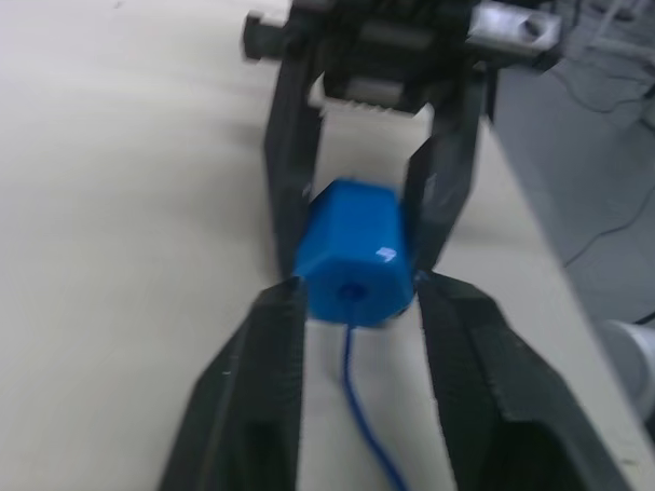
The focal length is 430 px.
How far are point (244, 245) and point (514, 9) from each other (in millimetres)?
103

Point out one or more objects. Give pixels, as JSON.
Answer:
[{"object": "lace", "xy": [370, 436]}]

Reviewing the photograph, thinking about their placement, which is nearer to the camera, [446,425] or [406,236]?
[446,425]

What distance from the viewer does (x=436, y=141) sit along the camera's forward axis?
4.93 inches

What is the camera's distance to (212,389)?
0.065m

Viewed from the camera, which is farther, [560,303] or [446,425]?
[560,303]

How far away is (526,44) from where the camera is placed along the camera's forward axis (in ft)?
0.367

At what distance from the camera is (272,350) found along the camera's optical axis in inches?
2.69

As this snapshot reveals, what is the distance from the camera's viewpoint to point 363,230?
0.364 feet

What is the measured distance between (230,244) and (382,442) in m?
0.075

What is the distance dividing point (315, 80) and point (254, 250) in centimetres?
5.5

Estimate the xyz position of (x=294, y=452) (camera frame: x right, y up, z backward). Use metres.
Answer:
(-0.005, -0.032, -0.065)

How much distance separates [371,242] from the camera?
10.8 cm

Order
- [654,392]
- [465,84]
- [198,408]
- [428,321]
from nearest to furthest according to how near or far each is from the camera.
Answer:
[198,408]
[428,321]
[465,84]
[654,392]

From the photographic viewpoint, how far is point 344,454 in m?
0.091

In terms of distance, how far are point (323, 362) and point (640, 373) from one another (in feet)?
0.989

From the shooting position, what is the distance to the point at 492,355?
66 mm

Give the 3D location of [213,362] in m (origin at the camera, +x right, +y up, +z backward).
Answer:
(-0.019, -0.019, -0.070)
